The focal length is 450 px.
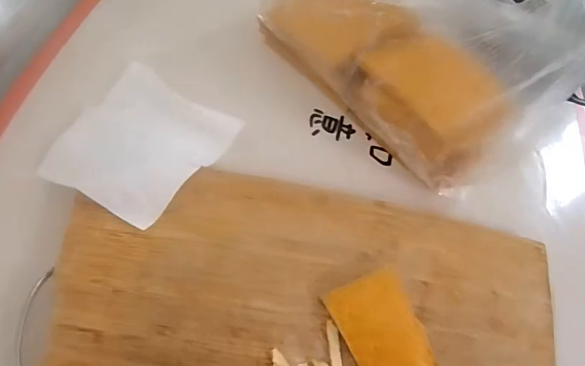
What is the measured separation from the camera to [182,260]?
1.151 ft

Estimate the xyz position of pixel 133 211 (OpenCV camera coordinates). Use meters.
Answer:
(-0.133, 0.021, 0.360)

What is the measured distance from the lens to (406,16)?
353 mm

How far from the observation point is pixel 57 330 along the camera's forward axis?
29.6 centimetres

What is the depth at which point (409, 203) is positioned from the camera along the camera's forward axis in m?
0.438

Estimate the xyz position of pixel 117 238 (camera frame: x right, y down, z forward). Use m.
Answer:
(-0.145, 0.042, 0.349)

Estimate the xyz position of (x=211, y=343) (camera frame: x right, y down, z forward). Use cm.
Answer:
(-6.1, 12.3, 32.3)

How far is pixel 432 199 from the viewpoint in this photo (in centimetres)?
45.1

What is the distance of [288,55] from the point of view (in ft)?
1.654

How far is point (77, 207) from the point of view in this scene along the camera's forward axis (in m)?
0.352

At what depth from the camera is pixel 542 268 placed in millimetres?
433

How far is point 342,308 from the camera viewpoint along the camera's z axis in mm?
351
